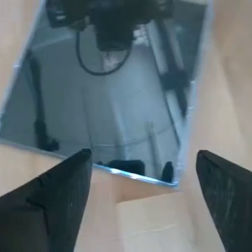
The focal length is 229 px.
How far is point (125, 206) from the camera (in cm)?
14.2
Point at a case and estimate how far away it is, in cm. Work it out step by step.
Pixel: (111, 84)
Opposite edges: (21, 58), (190, 93)
Apparent size = √((190 − 21)² + (93 − 58)²) = 173 px
Real size ≈ 12.5 cm
Distance from the camera = focal length × real size / apparent size = 229 × 12.5 / 173 = 16.5 cm
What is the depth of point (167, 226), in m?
0.140
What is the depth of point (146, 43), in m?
0.168
